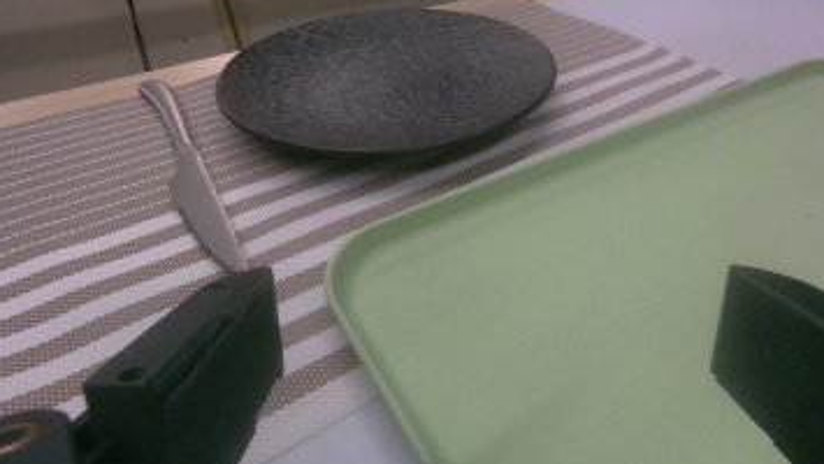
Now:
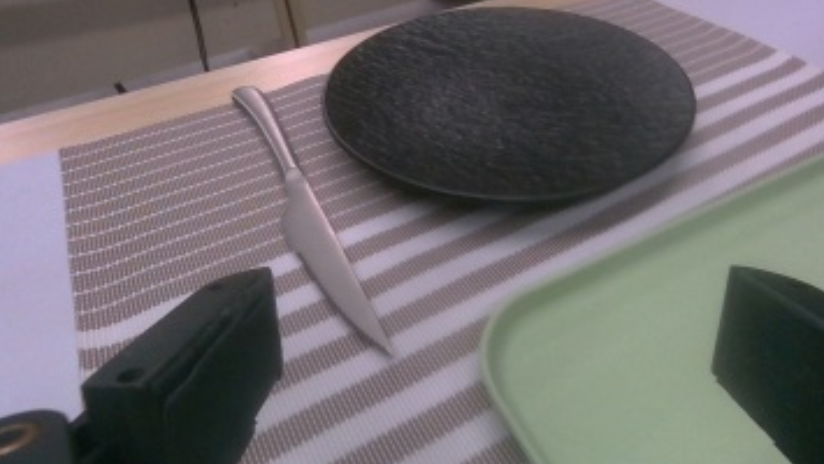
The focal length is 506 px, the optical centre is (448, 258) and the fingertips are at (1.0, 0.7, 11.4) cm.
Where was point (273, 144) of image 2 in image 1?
[171, 124]
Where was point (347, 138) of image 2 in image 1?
[235, 112]
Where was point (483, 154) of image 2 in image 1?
[364, 124]
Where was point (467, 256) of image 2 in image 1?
[338, 207]
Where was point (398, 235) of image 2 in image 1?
[278, 194]
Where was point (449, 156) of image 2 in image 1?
[330, 126]
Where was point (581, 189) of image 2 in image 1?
[440, 142]
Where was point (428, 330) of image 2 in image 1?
[290, 265]
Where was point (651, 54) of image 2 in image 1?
[524, 41]
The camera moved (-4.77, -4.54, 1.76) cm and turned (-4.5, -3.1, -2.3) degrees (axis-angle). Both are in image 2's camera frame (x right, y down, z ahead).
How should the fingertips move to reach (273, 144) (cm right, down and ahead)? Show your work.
Same point in image 1: (171, 124)
Lens distortion: small
Corrected for the turn = (171, 124) rotated by (4.5, 3.1, 2.3) degrees = (206, 74)
Shift in y = 74 − 144 = -70 px
Pixels from centre = 74 − 258 = -184 px
Depth = (focal length × move down − pixels from centre × move ahead) ÷ shift = (506 × (-4.54) − (-184) × 1.76) ÷ (-70) = (-2297.24 − (-323.84)) ÷ (-70) = -1973.4 ÷ (-70) = 28.2 cm
Right of the camera = (x − centre x) × depth ÷ focal length = (273 − 448) × 28.2 ÷ 506 = -9.8 cm
Down from the camera = (y − centre y) × depth ÷ focal length = (144 − 258) × 28.2 ÷ 506 = -6.4 cm
Offset = (right, down, depth) − fingertips = (-9.8, -6.4, 28.2) − (1.0, 0.7, 11.4) = (-10.8, -7.1, 16.8) cm
Between the fingers? no
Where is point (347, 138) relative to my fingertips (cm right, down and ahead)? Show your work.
Same point in image 1: (235, 112)
Lens distortion: small
Corrected for the turn = (235, 112) rotated by (4.5, 3.1, 2.3) degrees = (268, 63)
Shift in x = 268 − 347 = -79 px
Pixels from centre = 268 − 448 = -180 px
Depth = (focal length × move right − pixels from centre × move ahead) ÷ shift = (506 × (-4.77) − (-180) × 1.76) ÷ (-79) = (-2413.62 − (-316.8)) ÷ (-79) = -2096.82 ÷ (-79) = 26.5 cm
Right of the camera = (x − centre x) × depth ÷ focal length = (347 − 448) × 26.5 ÷ 506 = -5.3 cm
Down from the camera = (y − centre y) × depth ÷ focal length = (138 − 258) × 26.5 ÷ 506 = -6.3 cm
Offset = (right, down, depth) − fingertips = (-5.3, -6.3, 26.5) − (1.0, 0.7, 11.4) = (-6.3, -7.0, 15.1) cm
Between the fingers? no
